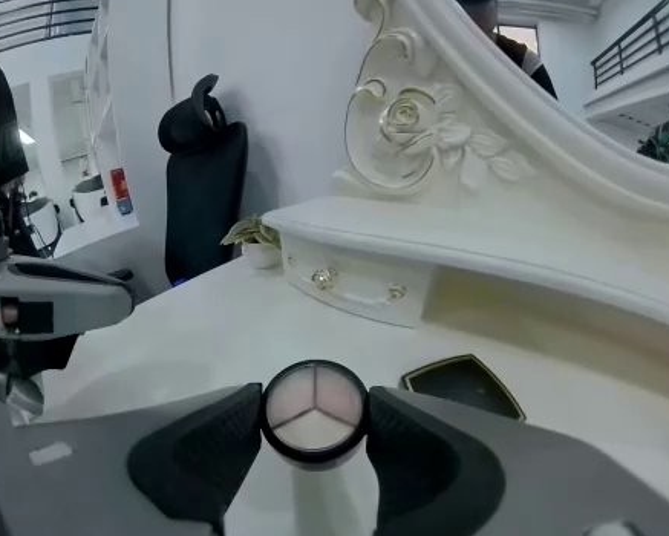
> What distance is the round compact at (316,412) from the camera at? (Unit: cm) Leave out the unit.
8.7
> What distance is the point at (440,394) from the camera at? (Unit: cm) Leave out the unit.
12.7
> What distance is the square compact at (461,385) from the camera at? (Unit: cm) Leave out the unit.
13.1
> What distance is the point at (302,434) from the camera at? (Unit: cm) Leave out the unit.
8.1
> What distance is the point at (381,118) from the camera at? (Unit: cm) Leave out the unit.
23.5
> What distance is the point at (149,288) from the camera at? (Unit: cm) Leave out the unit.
81.6
